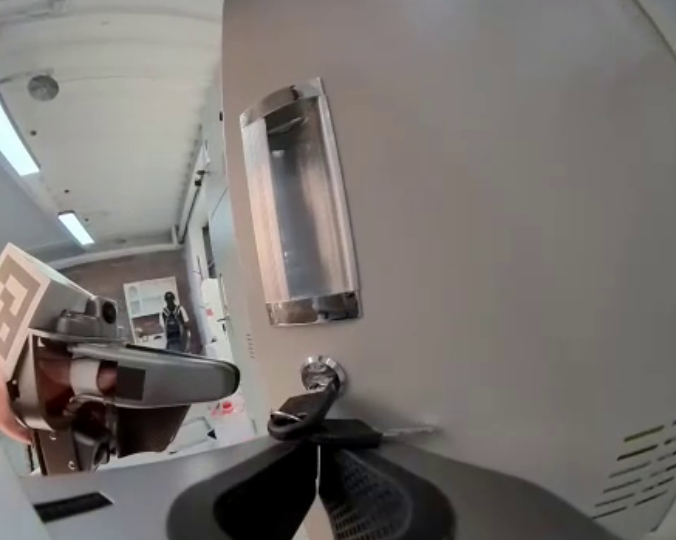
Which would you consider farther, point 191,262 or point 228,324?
point 191,262

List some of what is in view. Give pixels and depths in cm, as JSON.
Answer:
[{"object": "door", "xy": [520, 226], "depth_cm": 12.4}]

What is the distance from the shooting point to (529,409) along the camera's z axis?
11.3 cm

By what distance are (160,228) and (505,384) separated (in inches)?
201.88

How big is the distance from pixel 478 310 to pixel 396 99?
0.177 metres

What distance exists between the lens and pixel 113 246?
10.671ft

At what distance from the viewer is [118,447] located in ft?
0.354

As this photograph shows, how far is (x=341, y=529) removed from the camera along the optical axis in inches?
2.46

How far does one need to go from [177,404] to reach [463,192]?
23.5 cm

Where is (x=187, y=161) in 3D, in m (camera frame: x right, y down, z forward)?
(-1.795, -1.400, 2.505)

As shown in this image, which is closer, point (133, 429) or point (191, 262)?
point (133, 429)

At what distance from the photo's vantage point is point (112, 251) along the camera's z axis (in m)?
3.222

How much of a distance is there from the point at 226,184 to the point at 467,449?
64.2 cm

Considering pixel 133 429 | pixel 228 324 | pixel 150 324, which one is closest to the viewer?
pixel 133 429

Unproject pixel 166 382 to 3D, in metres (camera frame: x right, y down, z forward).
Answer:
(-0.107, 0.067, 0.112)

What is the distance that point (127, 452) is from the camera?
112mm

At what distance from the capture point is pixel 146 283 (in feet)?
11.266

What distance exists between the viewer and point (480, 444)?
0.135 m
